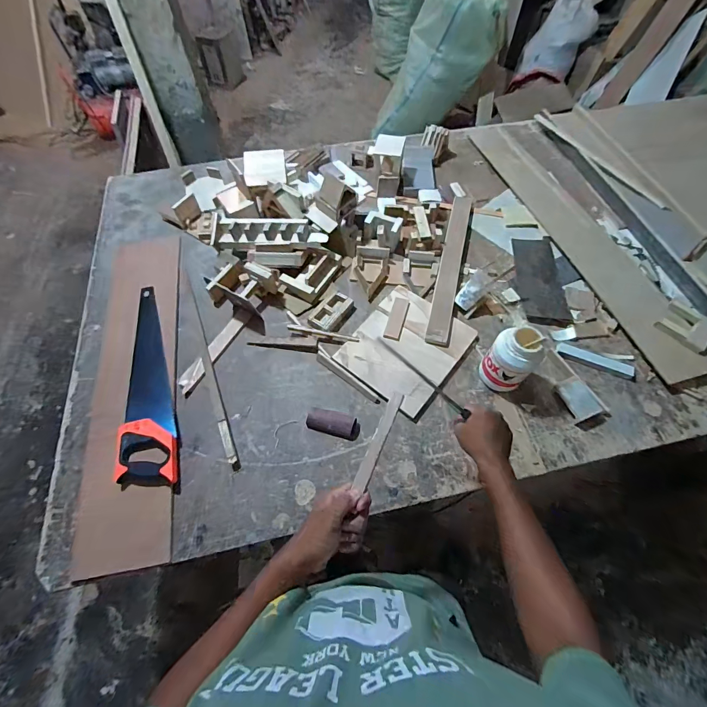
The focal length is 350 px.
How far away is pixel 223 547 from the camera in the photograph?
2.215 feet

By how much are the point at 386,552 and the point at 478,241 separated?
1167 millimetres

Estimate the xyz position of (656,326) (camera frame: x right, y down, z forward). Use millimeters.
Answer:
(749, -68, 874)

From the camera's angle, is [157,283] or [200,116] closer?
[157,283]

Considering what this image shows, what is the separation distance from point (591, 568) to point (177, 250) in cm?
185.2

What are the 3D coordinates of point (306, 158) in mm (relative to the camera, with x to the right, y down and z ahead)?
(-157, -649, 1178)

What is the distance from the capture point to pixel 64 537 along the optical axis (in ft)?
2.299

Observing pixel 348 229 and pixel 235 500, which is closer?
pixel 235 500

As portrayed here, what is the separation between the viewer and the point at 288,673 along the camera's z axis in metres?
0.293

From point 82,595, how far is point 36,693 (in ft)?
0.972

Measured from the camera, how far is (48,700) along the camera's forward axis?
1226 mm

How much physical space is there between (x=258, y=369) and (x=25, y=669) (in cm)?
150.1

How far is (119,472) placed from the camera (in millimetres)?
706

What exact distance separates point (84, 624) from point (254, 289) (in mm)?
1470

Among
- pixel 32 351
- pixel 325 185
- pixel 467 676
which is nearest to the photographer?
pixel 467 676

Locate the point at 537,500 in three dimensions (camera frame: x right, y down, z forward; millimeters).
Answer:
(830, 663, 1601)

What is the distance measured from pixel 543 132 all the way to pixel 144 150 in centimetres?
166.2

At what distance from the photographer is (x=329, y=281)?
968mm

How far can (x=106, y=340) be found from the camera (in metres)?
0.876

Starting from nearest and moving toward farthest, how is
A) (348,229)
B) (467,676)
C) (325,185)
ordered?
(467,676)
(325,185)
(348,229)

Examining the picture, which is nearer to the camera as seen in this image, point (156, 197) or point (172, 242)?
point (172, 242)

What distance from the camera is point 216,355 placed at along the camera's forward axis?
0.869 metres

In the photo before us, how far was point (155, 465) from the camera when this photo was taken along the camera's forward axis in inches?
29.08
